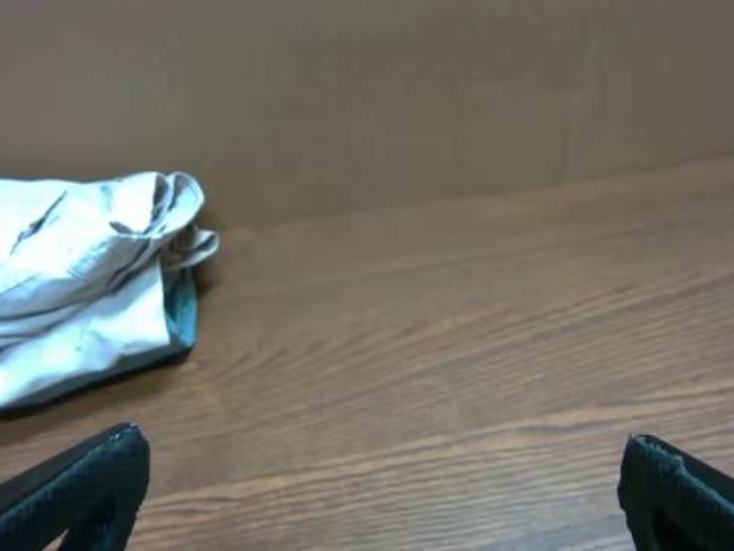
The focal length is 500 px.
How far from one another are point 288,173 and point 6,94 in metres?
0.28

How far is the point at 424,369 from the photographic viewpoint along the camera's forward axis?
0.36m

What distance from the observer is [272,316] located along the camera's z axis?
446 millimetres

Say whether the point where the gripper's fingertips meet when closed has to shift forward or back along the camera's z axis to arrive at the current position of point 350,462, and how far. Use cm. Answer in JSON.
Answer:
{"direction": "forward", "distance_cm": 20.5}

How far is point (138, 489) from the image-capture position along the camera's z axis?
95mm

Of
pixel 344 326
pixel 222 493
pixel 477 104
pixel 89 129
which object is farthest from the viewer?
pixel 477 104

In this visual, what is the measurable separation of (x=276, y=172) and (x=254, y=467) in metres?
0.36

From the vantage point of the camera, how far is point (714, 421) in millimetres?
293

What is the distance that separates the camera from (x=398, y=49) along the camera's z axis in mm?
526

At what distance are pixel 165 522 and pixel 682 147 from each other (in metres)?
0.72

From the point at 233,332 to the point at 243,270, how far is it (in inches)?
4.28

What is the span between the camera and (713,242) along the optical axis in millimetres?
472

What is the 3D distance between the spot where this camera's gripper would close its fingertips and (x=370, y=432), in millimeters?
233

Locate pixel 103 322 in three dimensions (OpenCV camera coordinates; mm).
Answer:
(-179, 32, 345)

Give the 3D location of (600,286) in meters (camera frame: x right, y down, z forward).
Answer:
(0.206, 0.010, 0.429)

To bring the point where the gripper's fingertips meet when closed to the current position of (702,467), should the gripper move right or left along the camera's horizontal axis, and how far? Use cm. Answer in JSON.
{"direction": "right", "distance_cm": 4.9}

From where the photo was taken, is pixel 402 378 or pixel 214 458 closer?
pixel 214 458

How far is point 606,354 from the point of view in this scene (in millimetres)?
355

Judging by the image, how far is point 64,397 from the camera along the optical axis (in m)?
0.38

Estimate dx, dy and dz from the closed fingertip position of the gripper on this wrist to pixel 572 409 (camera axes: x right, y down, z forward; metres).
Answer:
(0.130, 0.053, 0.220)

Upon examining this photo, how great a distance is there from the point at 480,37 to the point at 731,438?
0.44 m

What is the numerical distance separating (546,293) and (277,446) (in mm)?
259

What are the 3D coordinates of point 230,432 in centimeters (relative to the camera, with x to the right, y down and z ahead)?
(-9.0, 10.4, 33.2)

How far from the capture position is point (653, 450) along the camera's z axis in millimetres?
83

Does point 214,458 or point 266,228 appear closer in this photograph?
point 214,458

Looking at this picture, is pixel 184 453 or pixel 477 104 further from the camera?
pixel 477 104

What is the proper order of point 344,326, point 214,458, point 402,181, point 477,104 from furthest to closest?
point 402,181 → point 477,104 → point 344,326 → point 214,458
